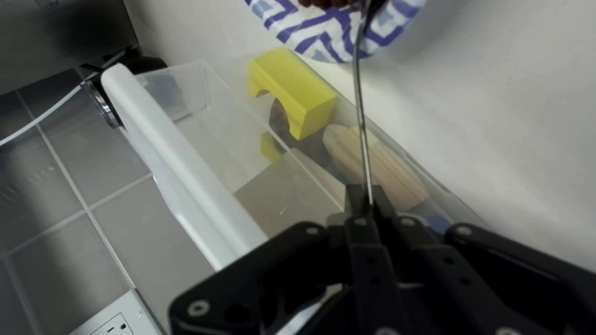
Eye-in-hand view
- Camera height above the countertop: 5.7 inches.
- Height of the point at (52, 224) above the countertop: 9.8 inches.
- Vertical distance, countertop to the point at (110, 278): 8.7 inches.
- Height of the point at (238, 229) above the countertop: 4.7 inches.
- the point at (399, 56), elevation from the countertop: 0.0 inches.
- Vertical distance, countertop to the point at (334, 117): 0.6 inches.
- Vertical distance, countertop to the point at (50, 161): 8.5 inches.
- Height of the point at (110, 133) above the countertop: 4.8 inches.
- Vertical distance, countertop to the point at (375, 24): 1.4 inches.
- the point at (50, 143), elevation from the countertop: 8.0 inches.
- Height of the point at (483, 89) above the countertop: 0.0 inches.
